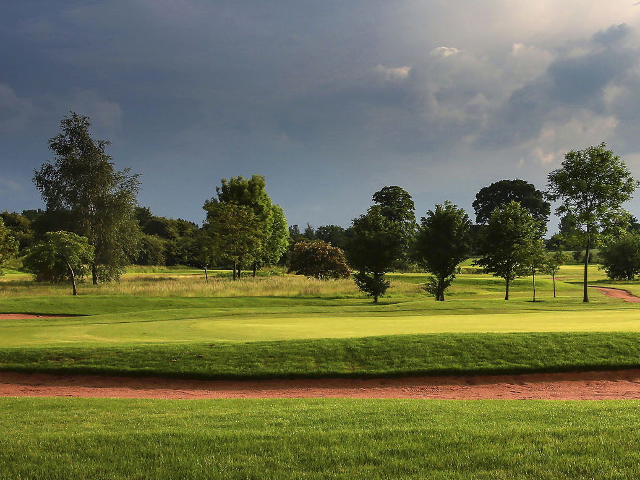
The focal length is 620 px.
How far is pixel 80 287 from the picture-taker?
155 ft

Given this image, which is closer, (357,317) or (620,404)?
(620,404)

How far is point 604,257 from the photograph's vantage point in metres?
66.2

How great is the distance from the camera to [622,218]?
34.1m

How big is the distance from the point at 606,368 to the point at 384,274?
1152 inches

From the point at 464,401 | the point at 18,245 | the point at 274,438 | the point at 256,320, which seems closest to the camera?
the point at 274,438

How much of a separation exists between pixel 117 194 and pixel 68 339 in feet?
127

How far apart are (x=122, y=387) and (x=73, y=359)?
7.49 feet

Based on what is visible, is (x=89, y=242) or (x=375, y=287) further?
(x=89, y=242)

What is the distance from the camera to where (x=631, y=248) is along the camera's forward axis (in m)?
63.6

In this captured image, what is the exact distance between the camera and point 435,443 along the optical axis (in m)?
6.72

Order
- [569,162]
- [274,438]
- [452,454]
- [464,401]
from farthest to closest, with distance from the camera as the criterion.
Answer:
1. [569,162]
2. [464,401]
3. [274,438]
4. [452,454]

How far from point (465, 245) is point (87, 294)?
2323 cm

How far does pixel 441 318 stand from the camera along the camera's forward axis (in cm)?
2288

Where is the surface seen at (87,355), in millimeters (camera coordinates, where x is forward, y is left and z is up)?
(16932, 5300, -2780)

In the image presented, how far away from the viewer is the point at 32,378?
16.5 m

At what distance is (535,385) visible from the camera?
13.0 m

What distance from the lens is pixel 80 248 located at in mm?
44052

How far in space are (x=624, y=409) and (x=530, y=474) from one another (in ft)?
11.1

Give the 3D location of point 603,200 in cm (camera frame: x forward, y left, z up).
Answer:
(3444, -1680, 236)

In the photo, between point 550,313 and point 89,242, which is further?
point 89,242

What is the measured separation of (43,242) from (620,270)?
176ft

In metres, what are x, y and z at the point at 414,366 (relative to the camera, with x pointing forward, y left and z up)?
(14.39, -2.24, -2.94)
